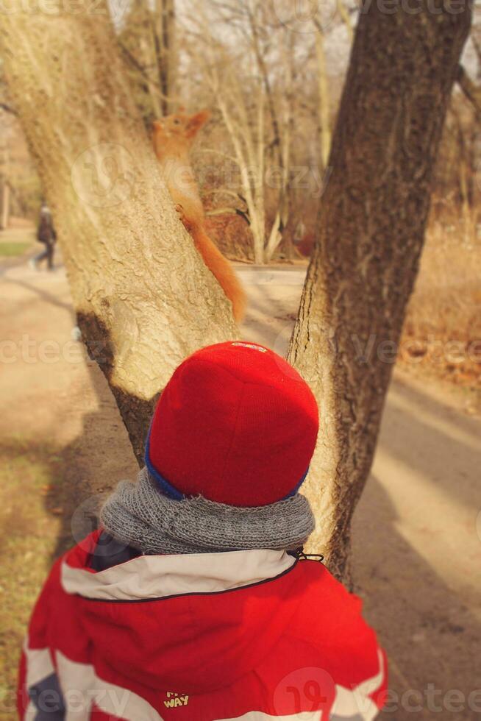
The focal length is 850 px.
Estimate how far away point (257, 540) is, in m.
0.983
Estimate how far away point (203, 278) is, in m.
1.168
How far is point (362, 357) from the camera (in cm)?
127.2
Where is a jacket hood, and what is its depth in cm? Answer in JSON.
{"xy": [184, 613], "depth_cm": 96.3}
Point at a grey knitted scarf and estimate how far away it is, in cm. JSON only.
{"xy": [200, 521], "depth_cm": 98.0}
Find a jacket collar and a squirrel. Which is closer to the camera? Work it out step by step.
Jacket collar: at (176, 575), depth ≈ 97.7 cm
Squirrel: at (190, 200), depth ≈ 115.3 cm
Comparison: 97.7 < 115.3
Closer to the camera: jacket collar
